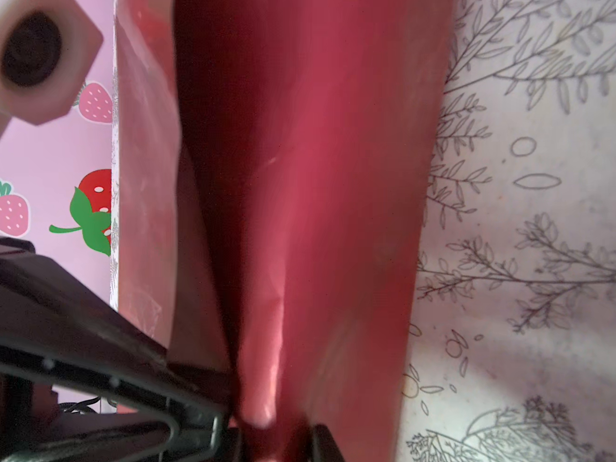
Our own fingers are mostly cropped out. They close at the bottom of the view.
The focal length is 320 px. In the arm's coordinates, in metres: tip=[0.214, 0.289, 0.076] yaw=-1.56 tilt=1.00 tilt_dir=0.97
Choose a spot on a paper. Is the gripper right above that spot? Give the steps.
Paper: pixel (565, 437)
Going straight down, the gripper lands at: (275, 445)
Error right in the image ≈ 0.055 m
Error up in the image ≈ 0.002 m
Image right, in the arm's axes = (cos(yaw), sin(yaw)) = (cos(-1.56), sin(-1.56)) = (0.011, -1.000)
Image up, in the arm's axes = (-sin(yaw), cos(yaw)) = (1.000, 0.011)
Move = error right * image right + error up * image up = 0.055 * (0.011, -1.000) + 0.002 * (1.000, 0.011) = (0.003, -0.055) m
Goal = tip + move = (0.214, 0.289) + (0.003, -0.055) = (0.217, 0.234) m
Distance to move = sqrt(0.003^2 + (-0.055)^2) = 0.055 m
Lined up (within 0.02 m)? 0.055 >= 0.02, so no
